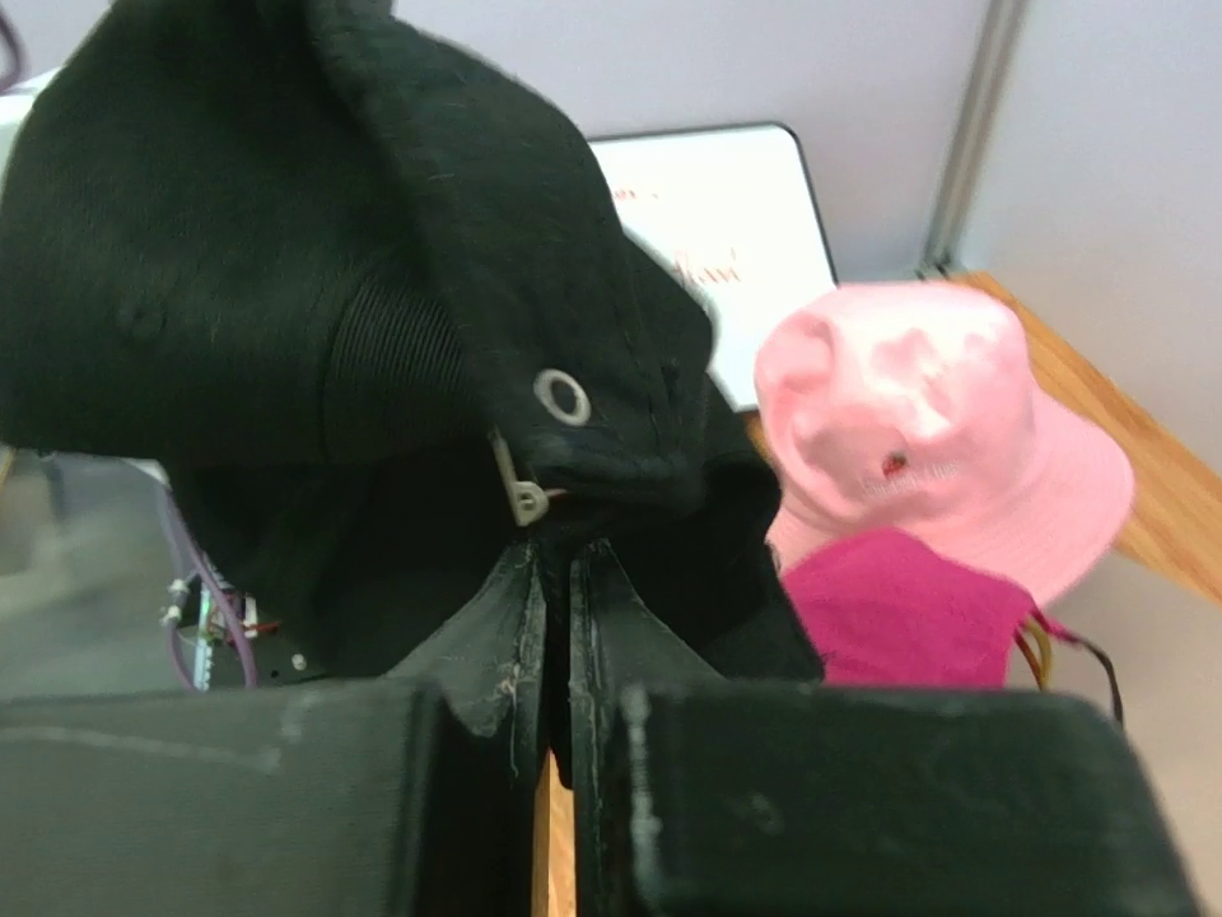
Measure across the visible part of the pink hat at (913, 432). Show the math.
Physical span ≈ 23.3 cm
Opposite edges: (760, 410), (1127, 463)
Apparent span = √((1127 − 760)² + (463 − 410)²) = 371 px
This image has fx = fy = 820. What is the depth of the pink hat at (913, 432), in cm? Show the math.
Depth = focal length × physical span ÷ apparent span = 820 × 23.3 ÷ 371 = 51.5 cm
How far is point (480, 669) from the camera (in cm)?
8.4
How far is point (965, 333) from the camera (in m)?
0.47
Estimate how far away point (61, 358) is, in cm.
12.7
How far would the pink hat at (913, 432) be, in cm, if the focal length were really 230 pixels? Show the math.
Depth = focal length × physical span ÷ apparent span = 230 × 23.3 ÷ 371 = 14.4 cm
